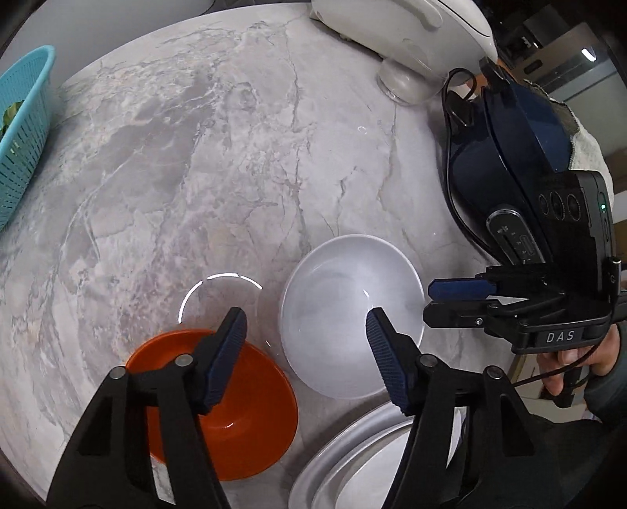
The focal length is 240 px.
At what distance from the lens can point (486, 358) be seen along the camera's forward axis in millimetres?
231

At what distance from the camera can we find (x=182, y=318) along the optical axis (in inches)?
5.88

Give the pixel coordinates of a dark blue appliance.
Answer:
(520, 157)

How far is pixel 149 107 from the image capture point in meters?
0.166

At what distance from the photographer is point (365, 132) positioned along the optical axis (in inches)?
9.06

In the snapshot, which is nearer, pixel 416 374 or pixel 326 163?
pixel 416 374

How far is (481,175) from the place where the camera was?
8.54 inches

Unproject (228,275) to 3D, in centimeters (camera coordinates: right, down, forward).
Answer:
(-5.7, 1.6, 16.5)

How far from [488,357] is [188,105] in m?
0.458

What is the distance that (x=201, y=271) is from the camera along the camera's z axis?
160 mm

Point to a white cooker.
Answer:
(404, 31)

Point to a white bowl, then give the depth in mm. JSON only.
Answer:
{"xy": [350, 312], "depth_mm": 186}

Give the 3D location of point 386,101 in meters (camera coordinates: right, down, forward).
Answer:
(0.102, -0.197, 0.256)

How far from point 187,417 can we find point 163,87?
0.280 meters

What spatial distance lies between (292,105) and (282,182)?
0.308 feet

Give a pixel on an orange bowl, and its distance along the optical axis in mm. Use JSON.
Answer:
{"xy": [250, 396], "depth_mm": 142}

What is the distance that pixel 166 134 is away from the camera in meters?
0.168

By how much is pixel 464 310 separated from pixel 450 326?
1.5 cm

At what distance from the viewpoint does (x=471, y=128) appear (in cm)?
22.8

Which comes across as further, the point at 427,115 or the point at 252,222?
the point at 427,115

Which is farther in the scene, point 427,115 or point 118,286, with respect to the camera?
point 427,115
